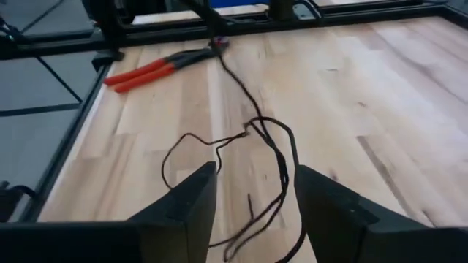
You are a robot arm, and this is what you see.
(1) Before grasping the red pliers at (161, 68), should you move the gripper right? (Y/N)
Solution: N
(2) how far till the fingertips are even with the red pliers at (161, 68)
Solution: 33.1 cm
